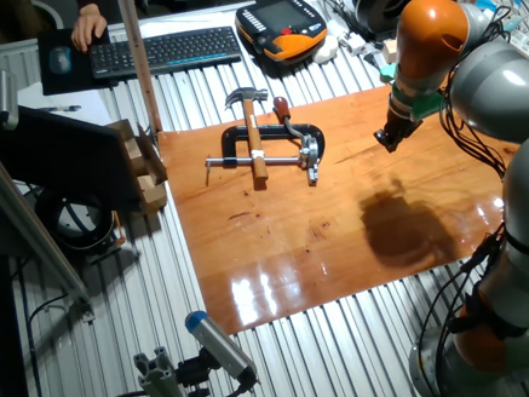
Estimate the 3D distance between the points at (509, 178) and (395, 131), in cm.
52.0
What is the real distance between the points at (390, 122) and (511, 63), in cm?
40.9
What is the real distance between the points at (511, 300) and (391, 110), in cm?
50.3
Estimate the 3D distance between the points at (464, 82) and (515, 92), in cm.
8.6
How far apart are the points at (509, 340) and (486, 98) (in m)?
0.403
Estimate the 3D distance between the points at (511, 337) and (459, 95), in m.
0.410
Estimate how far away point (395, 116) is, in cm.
120.3
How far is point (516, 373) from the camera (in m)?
0.966
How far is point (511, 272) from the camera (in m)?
0.880
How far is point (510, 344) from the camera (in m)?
0.924
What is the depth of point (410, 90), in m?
1.095
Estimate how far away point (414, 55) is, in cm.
99.8
